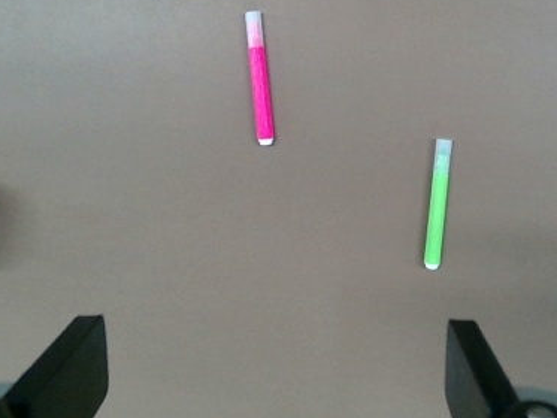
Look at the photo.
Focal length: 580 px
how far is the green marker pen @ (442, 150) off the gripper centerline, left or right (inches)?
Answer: Best guess: 5.3 in to the right.
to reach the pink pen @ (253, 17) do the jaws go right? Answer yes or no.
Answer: no
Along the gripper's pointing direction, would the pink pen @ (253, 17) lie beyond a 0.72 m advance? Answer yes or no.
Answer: no
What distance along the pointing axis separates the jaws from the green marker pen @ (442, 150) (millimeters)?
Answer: About 414 mm along the axis.
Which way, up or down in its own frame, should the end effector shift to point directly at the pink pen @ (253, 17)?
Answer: Move the gripper up.
